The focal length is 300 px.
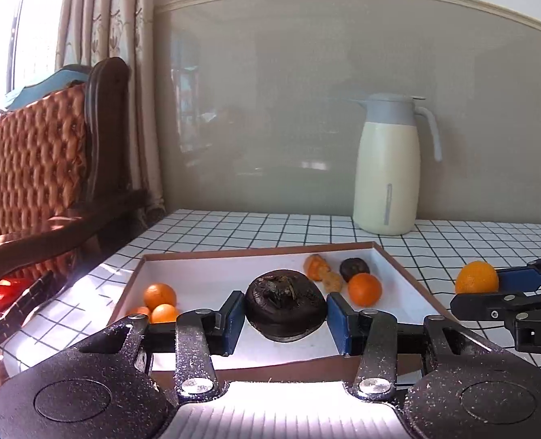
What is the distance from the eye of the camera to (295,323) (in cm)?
13.2

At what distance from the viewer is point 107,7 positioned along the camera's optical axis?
57.1cm

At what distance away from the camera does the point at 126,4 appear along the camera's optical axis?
0.569m

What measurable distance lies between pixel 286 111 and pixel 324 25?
226 millimetres

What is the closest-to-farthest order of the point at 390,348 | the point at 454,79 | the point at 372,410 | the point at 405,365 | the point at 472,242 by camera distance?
the point at 372,410
the point at 390,348
the point at 405,365
the point at 472,242
the point at 454,79

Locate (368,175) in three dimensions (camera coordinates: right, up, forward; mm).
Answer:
(183, 83, 544)

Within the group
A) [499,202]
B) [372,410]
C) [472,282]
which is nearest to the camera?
[372,410]

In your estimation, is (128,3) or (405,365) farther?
(128,3)

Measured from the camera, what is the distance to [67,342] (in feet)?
0.888

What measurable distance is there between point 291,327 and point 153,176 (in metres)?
0.693

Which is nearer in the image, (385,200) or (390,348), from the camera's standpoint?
(390,348)

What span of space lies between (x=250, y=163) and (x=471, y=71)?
1.932 ft

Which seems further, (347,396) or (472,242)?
(472,242)

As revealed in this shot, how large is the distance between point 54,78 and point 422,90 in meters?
0.955

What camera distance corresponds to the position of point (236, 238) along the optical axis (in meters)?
0.567

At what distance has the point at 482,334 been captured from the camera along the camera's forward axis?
26.8 centimetres

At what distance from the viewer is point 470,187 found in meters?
0.616

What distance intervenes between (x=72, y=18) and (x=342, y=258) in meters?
0.928

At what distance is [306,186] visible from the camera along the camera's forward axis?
0.701m

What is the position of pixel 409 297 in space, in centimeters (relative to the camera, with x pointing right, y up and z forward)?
(16.2, -9.1, 32.1)

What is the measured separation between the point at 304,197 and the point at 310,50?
34.5cm

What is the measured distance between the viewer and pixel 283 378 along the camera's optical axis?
0.211m

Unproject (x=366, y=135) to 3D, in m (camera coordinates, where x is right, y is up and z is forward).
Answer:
(0.180, 0.159, 0.537)
